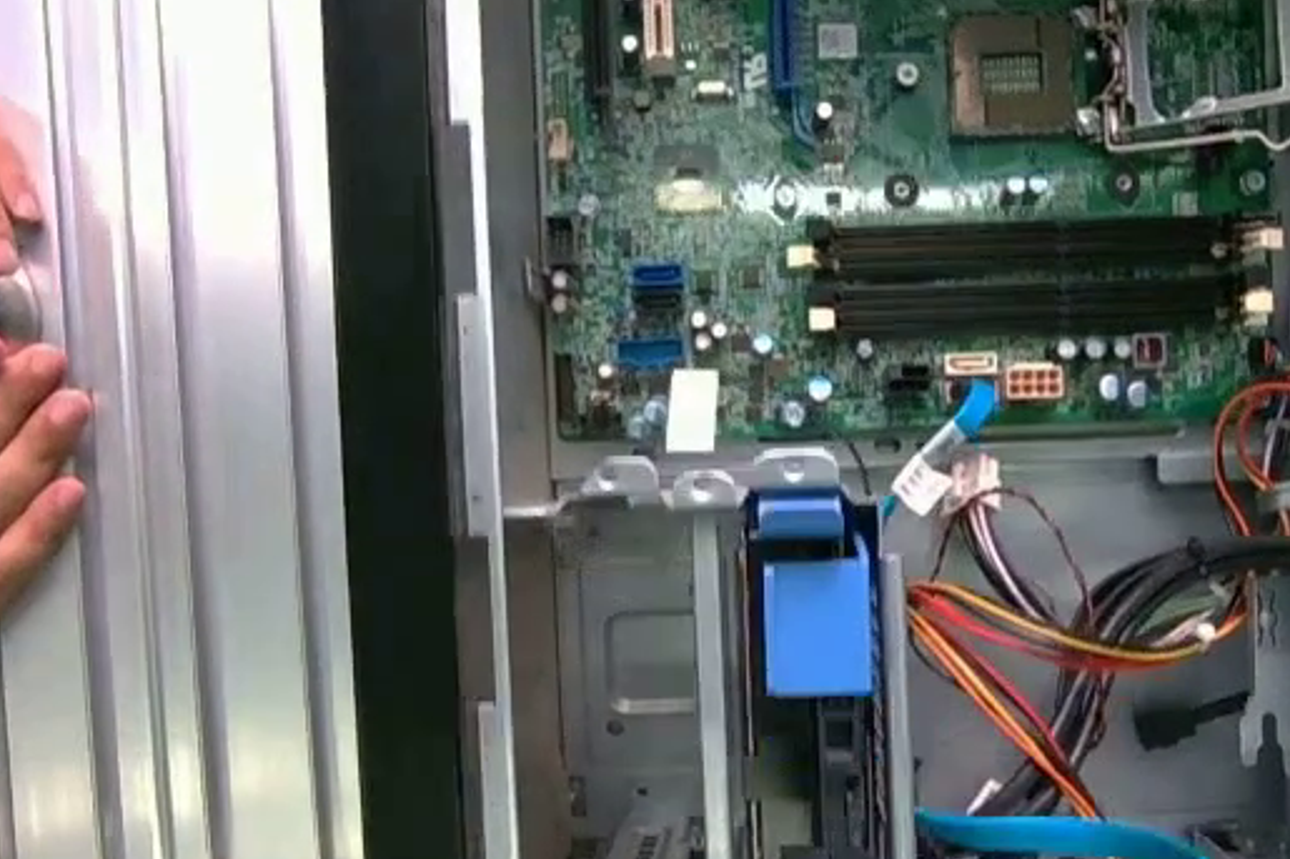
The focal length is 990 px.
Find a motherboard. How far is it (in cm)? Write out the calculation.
Position in the image: (860, 181)
Edges: (544, 169), (1268, 169)
Span in pixels = 1268 - 544 = 724 px
Actual span ~ 24.2 cm
Depth = focal length * actual span / span in pixels = 990 * 24.2 / 724 = 33.1 cm
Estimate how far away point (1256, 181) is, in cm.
32.9
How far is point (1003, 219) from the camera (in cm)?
33.1
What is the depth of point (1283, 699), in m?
0.294
